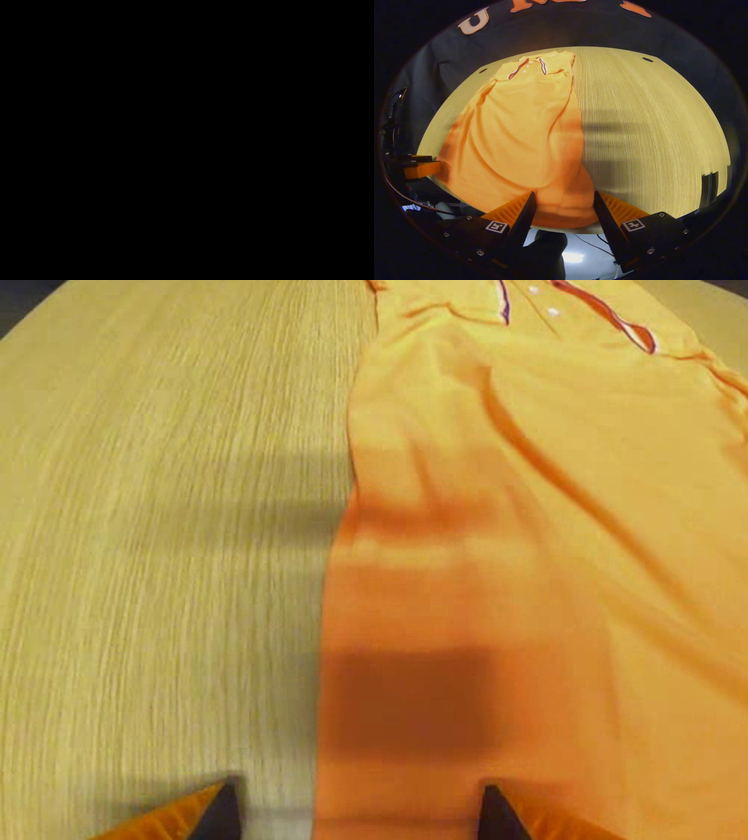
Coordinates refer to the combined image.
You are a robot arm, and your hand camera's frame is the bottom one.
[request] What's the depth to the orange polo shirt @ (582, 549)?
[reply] 0.190 m.
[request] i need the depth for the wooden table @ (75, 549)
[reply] 0.182 m.
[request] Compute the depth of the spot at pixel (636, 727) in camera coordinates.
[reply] 0.147 m.
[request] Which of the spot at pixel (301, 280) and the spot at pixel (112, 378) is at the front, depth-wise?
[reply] The spot at pixel (112, 378).
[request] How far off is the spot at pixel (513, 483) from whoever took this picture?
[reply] 0.208 m.
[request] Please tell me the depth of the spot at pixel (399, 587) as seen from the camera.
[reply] 0.177 m.
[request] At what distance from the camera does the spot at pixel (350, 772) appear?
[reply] 0.140 m.
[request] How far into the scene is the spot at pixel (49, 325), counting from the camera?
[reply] 0.329 m.
